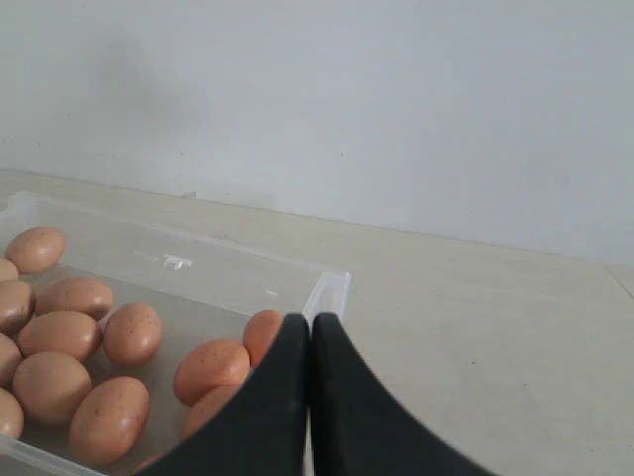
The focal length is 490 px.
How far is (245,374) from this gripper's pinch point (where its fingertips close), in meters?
0.261

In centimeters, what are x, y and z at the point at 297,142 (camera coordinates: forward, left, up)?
(64.6, 2.3, 9.9)

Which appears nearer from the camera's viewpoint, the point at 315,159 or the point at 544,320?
the point at 544,320

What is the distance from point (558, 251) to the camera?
0.676 meters

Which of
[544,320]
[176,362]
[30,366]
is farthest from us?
[544,320]

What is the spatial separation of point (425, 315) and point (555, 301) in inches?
6.87

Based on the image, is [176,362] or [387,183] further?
[387,183]

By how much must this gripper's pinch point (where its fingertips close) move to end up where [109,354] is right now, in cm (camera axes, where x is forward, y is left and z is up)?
(25.0, 15.4, -7.2)

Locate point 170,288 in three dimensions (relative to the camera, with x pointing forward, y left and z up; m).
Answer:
(0.508, 0.150, -0.074)

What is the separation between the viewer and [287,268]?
472 millimetres

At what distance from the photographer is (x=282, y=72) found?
1.987 feet

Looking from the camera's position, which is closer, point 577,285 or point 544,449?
point 544,449

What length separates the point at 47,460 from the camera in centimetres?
27.7

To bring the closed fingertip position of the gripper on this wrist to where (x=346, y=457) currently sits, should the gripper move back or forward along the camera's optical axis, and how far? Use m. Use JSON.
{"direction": "back", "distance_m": 0.057}

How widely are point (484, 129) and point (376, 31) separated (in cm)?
17.9

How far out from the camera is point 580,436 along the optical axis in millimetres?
388

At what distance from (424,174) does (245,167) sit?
243 mm

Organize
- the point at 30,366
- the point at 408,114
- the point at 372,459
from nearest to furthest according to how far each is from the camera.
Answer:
the point at 372,459 < the point at 30,366 < the point at 408,114

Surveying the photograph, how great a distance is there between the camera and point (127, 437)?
1.006 feet

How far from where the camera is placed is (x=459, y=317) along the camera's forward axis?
0.519 meters

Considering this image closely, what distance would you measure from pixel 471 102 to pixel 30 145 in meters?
0.602

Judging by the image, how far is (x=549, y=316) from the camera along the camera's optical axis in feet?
1.782

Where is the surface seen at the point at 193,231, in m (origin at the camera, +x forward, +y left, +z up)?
(0.618, 0.154, -0.019)

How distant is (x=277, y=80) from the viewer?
0.611 meters

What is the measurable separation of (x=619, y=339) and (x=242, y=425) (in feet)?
1.859

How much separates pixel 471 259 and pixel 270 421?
24.24 inches

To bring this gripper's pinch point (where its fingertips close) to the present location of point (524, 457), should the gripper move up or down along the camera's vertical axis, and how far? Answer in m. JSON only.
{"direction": "down", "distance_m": 0.145}
